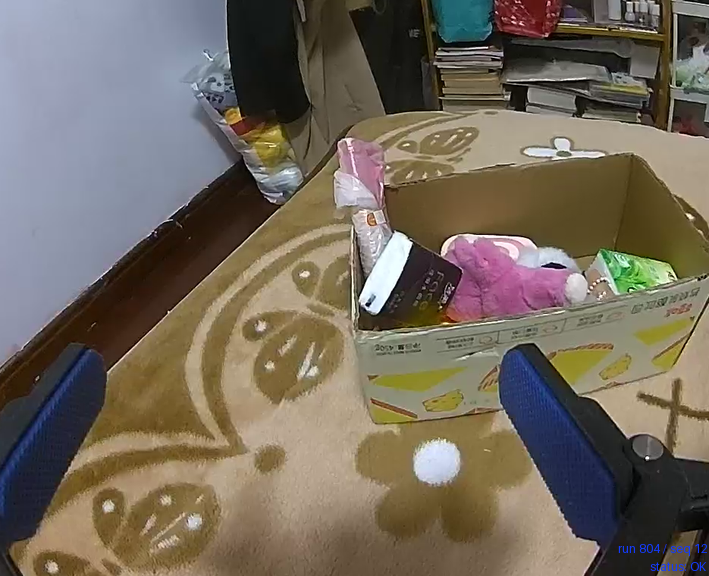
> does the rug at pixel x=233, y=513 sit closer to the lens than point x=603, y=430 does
No.
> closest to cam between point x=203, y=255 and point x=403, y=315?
Point x=403, y=315.
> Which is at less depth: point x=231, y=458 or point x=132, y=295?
Point x=231, y=458.
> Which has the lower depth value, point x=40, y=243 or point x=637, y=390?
Point x=637, y=390.
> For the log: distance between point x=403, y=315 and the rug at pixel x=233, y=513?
Around 17.7 centimeters.
